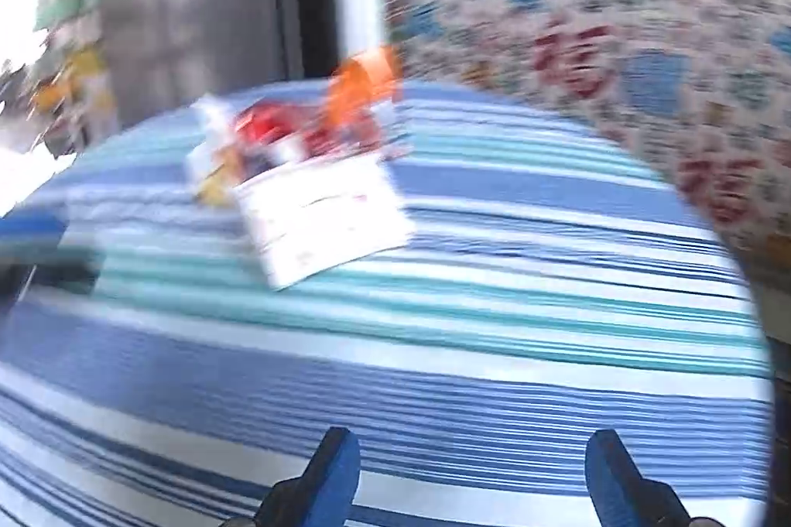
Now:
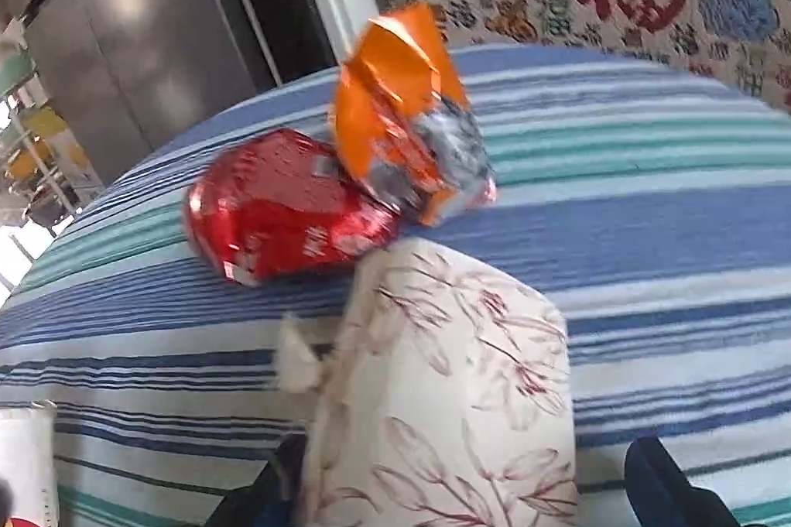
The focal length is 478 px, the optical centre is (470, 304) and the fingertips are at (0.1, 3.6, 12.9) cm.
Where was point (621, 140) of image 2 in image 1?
[495, 145]
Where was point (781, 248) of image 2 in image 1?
[559, 202]
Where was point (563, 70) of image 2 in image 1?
[481, 107]
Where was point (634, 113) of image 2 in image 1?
[510, 134]
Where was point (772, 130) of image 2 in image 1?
[596, 154]
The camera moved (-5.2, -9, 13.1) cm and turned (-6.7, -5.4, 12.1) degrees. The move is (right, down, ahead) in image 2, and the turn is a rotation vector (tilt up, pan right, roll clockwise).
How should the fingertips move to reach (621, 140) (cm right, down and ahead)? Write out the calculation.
Match in image 1: (495, 145)
Lens distortion: too large to triangulate
Depth by eye ≈ 20.3 cm
Right of the camera ≈ 7.0 cm
Down from the camera ≈ -7.6 cm
Offset = (right, down, depth) − fingertips = (7.0, -7.6, 20.3) − (0.1, 3.6, 12.9) = (6.9, -11.2, 7.4) cm
Between the fingers? no
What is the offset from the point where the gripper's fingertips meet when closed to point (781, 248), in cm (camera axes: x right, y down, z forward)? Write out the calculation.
Match in image 1: (559, 202)
Lens distortion: too large to triangulate
Depth by eye ≈ 14.9 cm
Right of the camera ≈ 11.5 cm
Down from the camera ≈ -2.1 cm
Offset = (right, down, depth) − fingertips = (11.5, -2.1, 14.9) − (0.1, 3.6, 12.9) = (11.4, -5.7, 2.0) cm
Between the fingers? no
